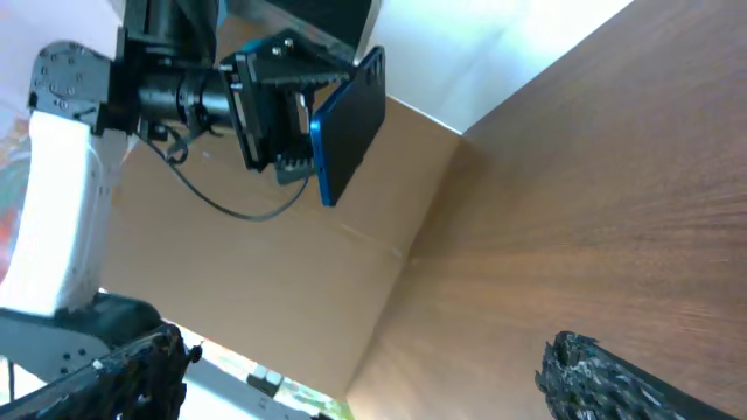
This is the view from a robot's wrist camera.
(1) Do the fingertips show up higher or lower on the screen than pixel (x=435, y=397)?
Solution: In the image, the fingertips appear higher than pixel (x=435, y=397).
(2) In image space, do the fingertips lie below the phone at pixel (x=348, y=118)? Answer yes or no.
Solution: Yes.
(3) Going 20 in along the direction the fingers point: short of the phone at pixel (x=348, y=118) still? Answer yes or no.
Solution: no
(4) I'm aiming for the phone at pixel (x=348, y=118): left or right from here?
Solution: Left, judging by the image.
